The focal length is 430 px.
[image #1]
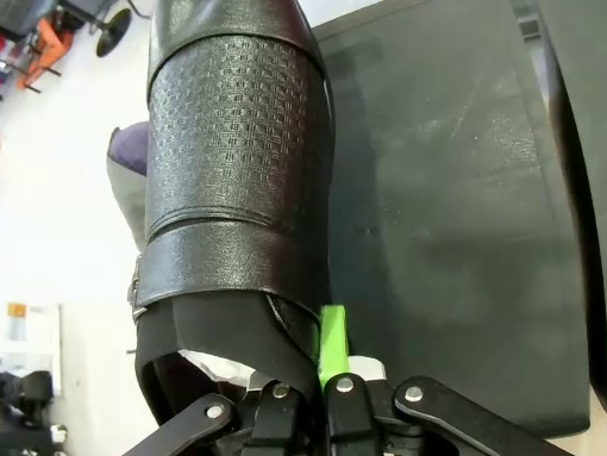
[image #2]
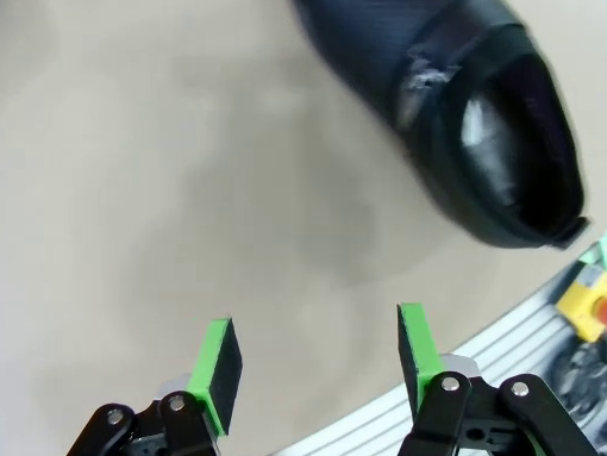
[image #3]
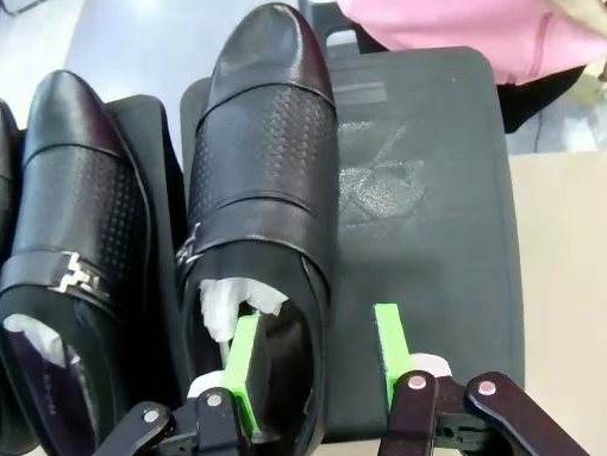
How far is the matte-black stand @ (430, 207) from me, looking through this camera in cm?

26.1

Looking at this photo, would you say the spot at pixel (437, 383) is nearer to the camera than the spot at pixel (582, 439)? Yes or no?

Yes.

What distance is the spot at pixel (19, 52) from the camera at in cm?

176.4

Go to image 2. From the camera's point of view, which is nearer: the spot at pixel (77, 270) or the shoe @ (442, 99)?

shoe @ (442, 99)

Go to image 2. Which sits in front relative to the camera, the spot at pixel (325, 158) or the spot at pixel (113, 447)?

spot at pixel (113, 447)

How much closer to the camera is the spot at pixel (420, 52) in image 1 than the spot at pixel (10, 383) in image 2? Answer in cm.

4.9

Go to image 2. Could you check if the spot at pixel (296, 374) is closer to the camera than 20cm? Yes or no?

No.

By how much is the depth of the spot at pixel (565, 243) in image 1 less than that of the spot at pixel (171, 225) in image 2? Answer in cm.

7.3

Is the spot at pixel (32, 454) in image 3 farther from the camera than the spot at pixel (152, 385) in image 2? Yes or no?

Yes.

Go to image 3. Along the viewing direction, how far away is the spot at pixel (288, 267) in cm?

17.9

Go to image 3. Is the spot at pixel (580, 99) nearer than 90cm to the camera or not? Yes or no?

No.

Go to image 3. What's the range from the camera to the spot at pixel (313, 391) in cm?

18.8

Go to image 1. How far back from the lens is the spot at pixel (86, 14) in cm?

225.3

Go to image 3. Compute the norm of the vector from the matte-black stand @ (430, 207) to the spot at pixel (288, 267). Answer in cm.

12.2

